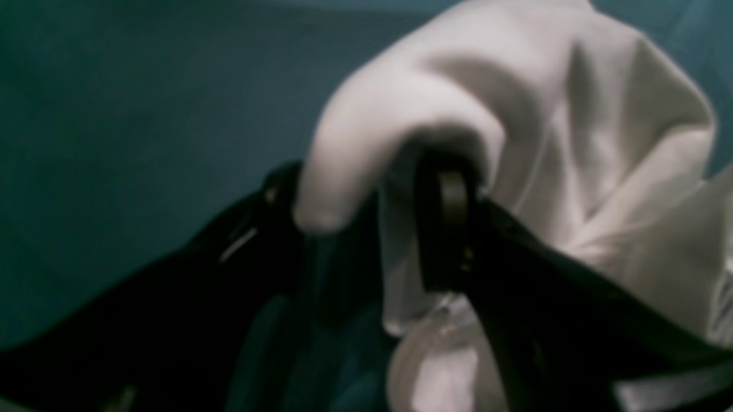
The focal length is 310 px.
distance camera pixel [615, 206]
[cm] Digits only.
15.2
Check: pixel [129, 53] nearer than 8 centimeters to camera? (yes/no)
No
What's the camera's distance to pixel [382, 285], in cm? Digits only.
15.5
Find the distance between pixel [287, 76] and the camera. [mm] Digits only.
144
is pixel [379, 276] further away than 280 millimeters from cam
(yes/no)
No
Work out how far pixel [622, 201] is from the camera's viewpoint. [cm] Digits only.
15.2
